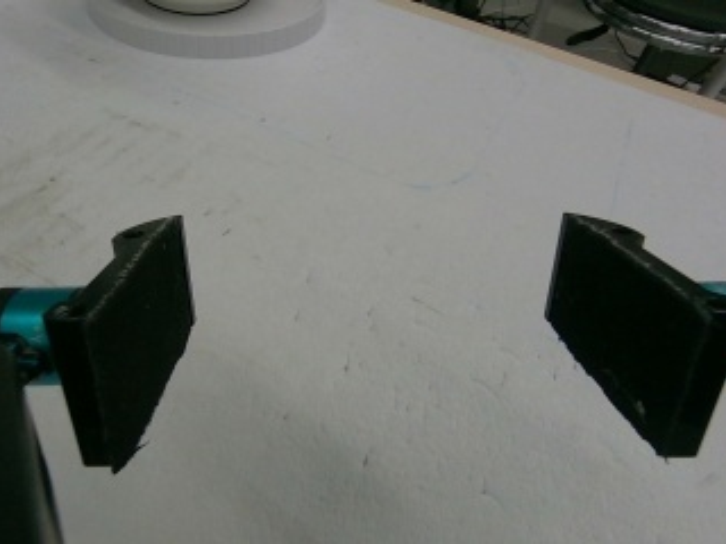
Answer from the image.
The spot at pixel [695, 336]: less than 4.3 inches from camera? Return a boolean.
true
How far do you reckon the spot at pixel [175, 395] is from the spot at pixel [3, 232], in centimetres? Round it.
approximately 11 centimetres
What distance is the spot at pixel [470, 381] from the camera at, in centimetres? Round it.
approximately 18 centimetres
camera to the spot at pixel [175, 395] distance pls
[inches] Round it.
approximately 6 inches
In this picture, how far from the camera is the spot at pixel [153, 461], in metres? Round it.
approximately 0.14 metres
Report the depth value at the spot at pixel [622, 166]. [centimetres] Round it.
approximately 29 centimetres
